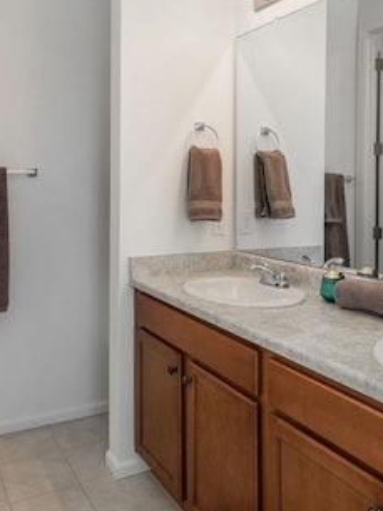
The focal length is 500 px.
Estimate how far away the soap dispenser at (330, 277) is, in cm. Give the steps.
Endpoints: (337, 257), (327, 302)
True size ≈ 16.0 cm
Apparent size = √((337 - 327)² + (302 - 257)²) = 46 px
Depth = focal length × true size / apparent size = 500 × 16.0 / 46 = 173.9 cm
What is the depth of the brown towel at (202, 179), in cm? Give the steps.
Endpoints: (204, 147), (204, 221)
True size ≈ 32.9 cm
Apparent size = 221 - 147 = 74 px
Depth = focal length × true size / apparent size = 500 × 32.9 / 74 = 222.3 cm
